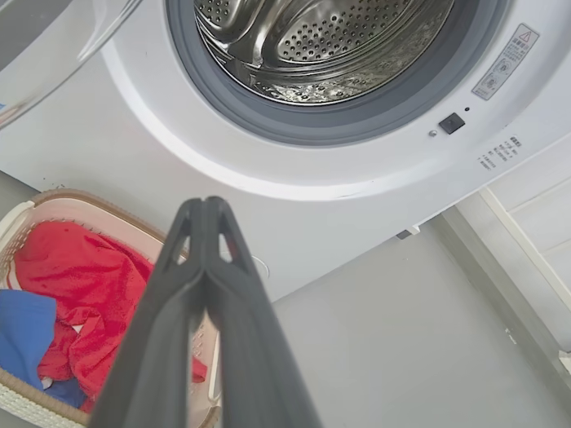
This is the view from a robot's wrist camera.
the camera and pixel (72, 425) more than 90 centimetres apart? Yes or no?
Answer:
No.
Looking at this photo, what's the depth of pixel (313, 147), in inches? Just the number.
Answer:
21
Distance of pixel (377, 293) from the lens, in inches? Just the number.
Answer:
46
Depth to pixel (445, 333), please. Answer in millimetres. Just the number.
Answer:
1331
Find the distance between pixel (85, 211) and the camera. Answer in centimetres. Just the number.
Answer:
48
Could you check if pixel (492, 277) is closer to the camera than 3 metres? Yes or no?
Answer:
Yes.
